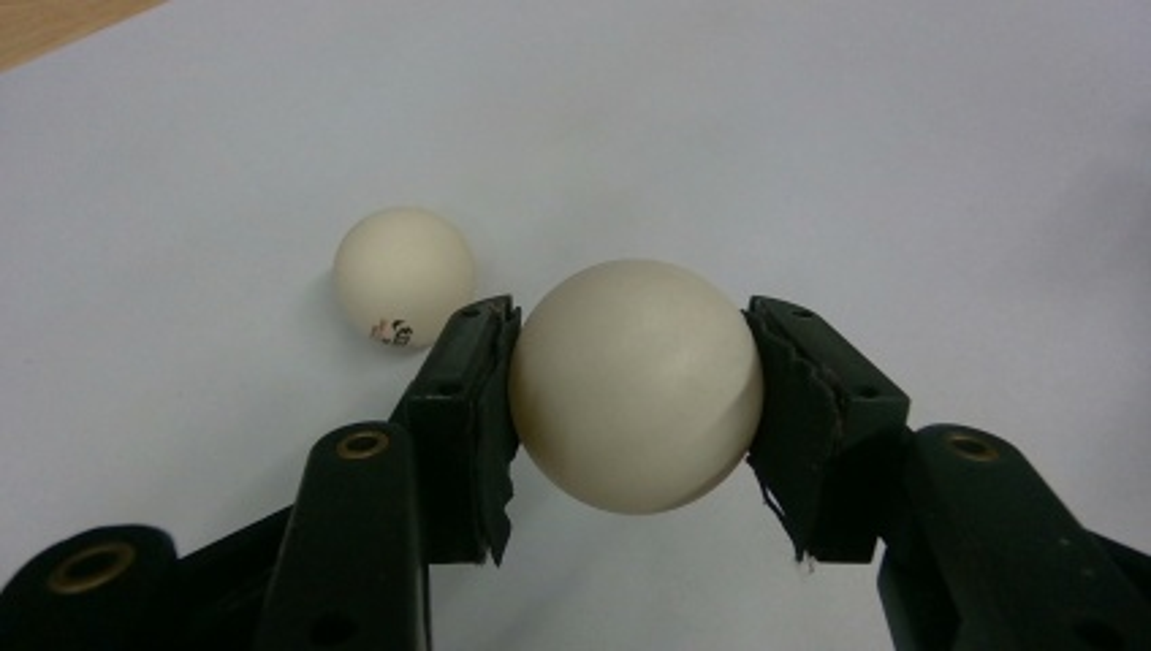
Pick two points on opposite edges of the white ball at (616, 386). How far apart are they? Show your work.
True size ≈ 3.7 cm
Edges: (511, 386), (761, 386)
Apparent size = 761 - 511 = 250 px
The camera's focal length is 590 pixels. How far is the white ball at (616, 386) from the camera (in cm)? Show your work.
Distance = focal length · true size / apparent size = 590 · 3.7 / 250 = 8.7 cm
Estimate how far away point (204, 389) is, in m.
0.172
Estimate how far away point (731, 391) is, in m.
0.084
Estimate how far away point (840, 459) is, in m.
0.070
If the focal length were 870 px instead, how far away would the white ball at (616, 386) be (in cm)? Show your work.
Distance = focal length · true size / apparent size = 870 · 3.7 / 250 = 12.9 cm
